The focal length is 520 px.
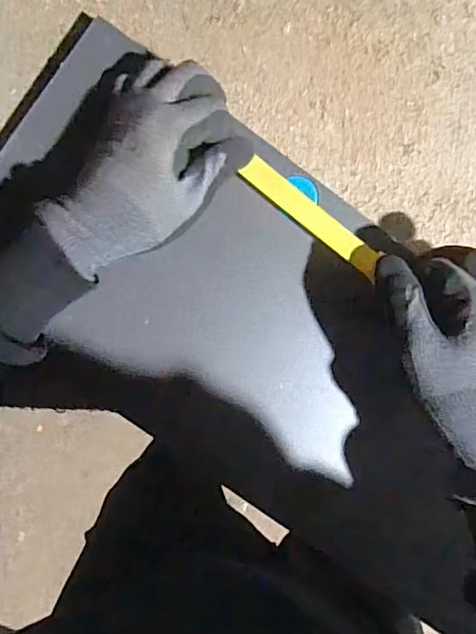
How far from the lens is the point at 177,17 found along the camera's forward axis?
406mm

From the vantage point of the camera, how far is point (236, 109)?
1.353 feet

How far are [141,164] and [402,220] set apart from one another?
0.736 feet

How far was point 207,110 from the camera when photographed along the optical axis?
32.6 centimetres

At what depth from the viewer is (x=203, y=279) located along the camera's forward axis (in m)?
0.402

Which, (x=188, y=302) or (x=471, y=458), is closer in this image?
(x=471, y=458)

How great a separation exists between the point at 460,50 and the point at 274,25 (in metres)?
0.154

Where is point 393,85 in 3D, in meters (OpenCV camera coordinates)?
(0.127, -0.190, 0.416)

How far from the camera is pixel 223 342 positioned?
0.411 meters

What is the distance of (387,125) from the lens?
1.370ft

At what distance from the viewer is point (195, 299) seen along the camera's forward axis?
15.91 inches

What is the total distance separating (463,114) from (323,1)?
14.6cm

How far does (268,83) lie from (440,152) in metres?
0.152

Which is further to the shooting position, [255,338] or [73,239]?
[255,338]

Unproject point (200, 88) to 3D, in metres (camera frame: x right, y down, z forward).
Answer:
(-0.024, -0.149, 0.332)

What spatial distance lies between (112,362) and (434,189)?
29.3 centimetres

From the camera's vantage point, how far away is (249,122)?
41.4cm

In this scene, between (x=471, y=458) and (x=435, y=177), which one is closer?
(x=471, y=458)

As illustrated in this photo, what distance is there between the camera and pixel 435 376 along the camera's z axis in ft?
1.018

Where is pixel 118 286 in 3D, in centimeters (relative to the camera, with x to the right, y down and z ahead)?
(-8.8, -2.3, 38.4)

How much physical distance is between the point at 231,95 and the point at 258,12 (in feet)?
0.228
